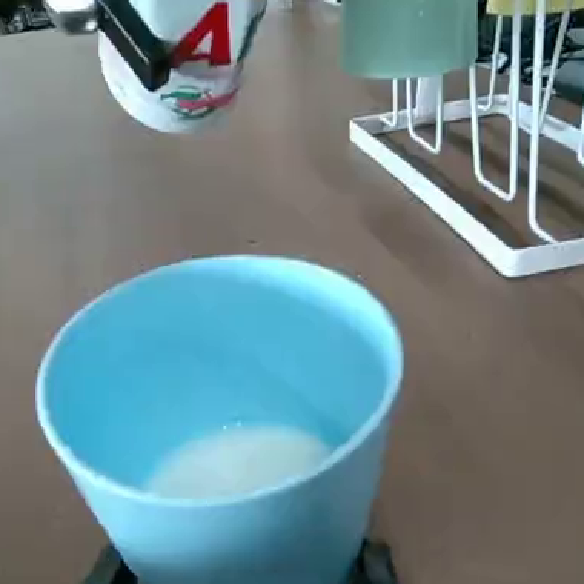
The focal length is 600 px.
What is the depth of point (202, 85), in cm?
20.7
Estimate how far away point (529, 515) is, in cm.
18.2
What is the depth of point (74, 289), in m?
0.312
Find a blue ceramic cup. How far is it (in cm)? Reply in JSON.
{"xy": [223, 449], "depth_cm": 16.4}
